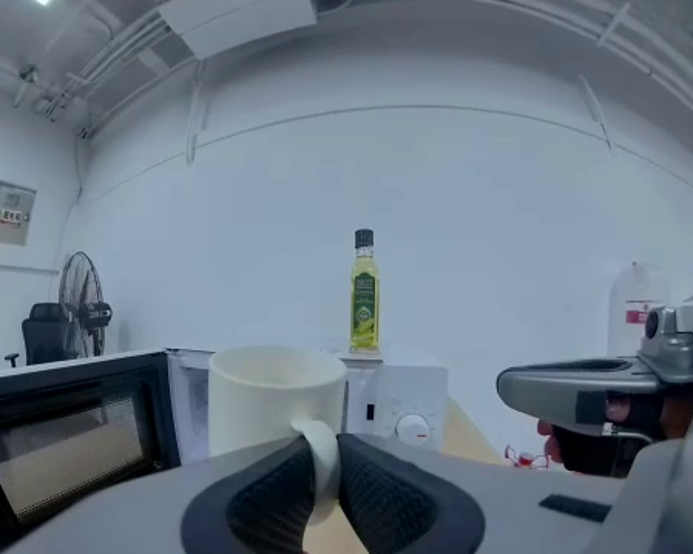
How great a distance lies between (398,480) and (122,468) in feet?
1.342

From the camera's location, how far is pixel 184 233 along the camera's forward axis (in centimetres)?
119.4

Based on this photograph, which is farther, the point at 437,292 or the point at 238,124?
the point at 238,124

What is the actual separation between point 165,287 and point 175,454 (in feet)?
4.017

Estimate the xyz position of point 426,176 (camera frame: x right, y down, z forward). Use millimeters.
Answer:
(376, -476, 1073)

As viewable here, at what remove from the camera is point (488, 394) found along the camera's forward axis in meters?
0.864

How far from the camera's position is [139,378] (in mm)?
234

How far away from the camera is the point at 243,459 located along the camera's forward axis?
64 millimetres

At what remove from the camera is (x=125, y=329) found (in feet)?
3.806

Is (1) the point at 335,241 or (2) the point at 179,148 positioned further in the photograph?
(2) the point at 179,148

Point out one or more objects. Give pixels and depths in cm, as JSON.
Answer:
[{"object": "white microwave", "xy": [409, 401], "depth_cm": 24.7}, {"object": "yellow oil bottle", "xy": [363, 292], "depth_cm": 39.1}, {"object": "cream cup", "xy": [272, 401], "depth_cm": 9.7}]

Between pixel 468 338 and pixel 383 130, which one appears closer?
pixel 468 338

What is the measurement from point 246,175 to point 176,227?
53.2 centimetres

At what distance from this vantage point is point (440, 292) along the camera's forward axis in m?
0.971

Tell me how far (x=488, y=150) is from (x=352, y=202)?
2.461ft

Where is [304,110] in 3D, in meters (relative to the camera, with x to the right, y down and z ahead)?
(-0.214, -0.971, 1.234)

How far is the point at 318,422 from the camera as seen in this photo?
9.5 centimetres

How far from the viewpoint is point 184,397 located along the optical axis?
299 mm
